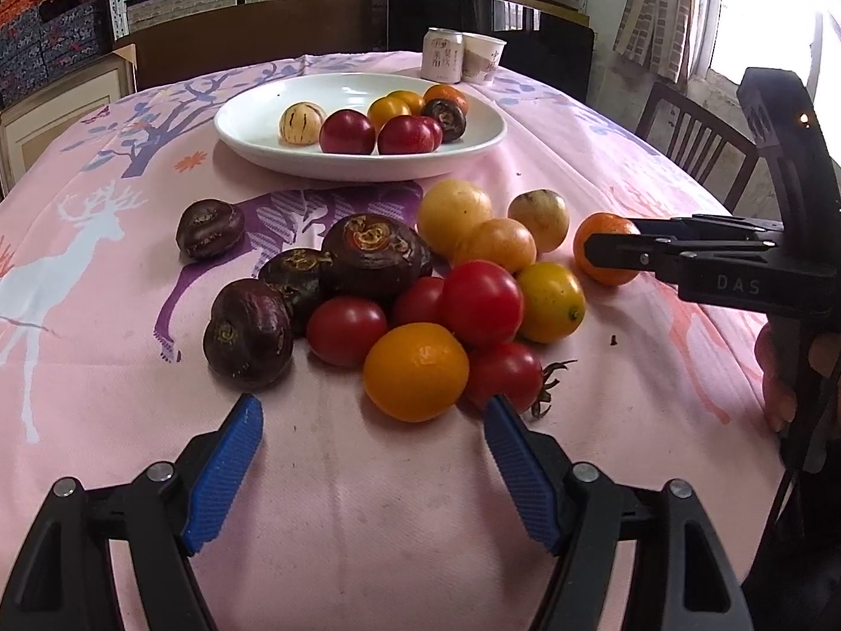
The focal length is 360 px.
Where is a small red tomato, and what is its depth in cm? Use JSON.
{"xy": [343, 327], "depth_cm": 13.5}
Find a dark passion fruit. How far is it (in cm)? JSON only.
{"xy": [248, 335], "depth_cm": 12.3}
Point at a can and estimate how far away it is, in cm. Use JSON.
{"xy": [441, 65], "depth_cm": 45.8}
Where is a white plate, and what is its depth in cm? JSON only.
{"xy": [248, 120], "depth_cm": 29.1}
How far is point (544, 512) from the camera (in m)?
0.066
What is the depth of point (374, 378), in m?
0.117
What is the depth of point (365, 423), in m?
0.132
